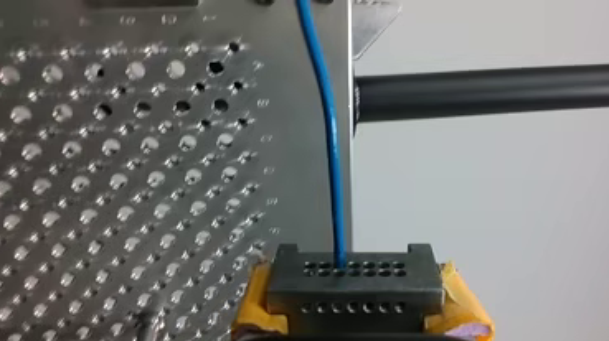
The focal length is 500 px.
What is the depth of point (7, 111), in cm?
25.5
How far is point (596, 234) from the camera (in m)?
0.973
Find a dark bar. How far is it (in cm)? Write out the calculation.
Position in the image: (456, 94)
Edges: (524, 70), (526, 111)
Apparent size = √((526 − 524)² + (111 − 70)²) = 41 px
True size ≈ 2.7 cm
Depth = focal length × true size ÷ apparent size = 500 × 2.7 ÷ 41 = 32.9 cm
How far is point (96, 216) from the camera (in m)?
0.286
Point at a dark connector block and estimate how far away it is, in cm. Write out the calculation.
Position in the image: (375, 297)
Edges: (267, 290), (441, 288)
Apparent size = √((441 − 267)² + (290 − 288)²) = 174 px
True size ≈ 4.0 cm
Depth = focal length × true size ÷ apparent size = 500 × 4.0 ÷ 174 = 11.5 cm
